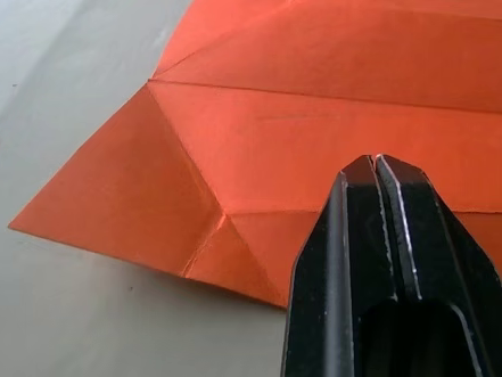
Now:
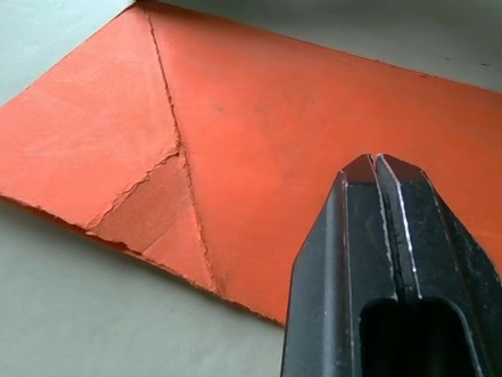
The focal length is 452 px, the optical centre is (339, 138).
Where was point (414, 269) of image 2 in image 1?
on the gripper
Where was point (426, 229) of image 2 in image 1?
on the gripper
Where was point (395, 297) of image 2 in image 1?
on the gripper
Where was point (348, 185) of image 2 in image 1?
on the gripper
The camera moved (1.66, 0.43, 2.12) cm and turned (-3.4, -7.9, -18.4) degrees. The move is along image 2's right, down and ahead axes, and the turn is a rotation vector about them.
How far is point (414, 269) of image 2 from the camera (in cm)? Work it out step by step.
In image 1: it moves with the camera, so can't triangulate
Depth ≈ 6.1 cm
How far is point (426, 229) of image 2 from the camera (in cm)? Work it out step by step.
In image 1: it moves with the camera, so can't triangulate
Depth ≈ 6.6 cm
